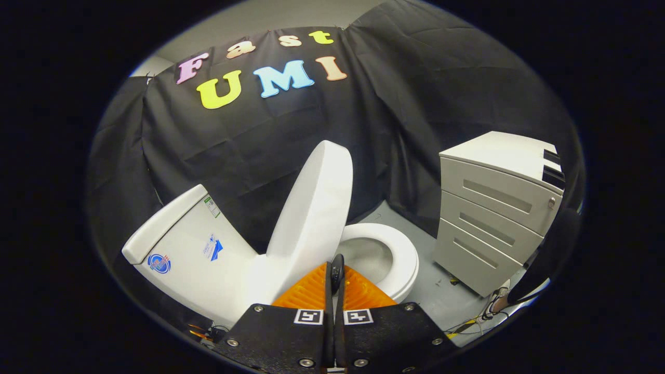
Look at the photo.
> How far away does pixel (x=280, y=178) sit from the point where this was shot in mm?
The depth of pixel (x=280, y=178) is 955 millimetres.
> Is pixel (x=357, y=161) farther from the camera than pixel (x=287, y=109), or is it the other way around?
Comparing pixel (x=287, y=109) and pixel (x=357, y=161), the more distant object is pixel (x=357, y=161).
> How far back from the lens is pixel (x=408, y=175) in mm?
From the look of it, pixel (x=408, y=175) is 1035 millimetres from the camera.
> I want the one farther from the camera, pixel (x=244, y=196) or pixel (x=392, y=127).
Between pixel (x=244, y=196) and pixel (x=392, y=127), the greater distance from the camera belongs to pixel (x=392, y=127).
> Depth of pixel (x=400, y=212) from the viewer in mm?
Pixel (x=400, y=212) is at a depth of 1043 millimetres.
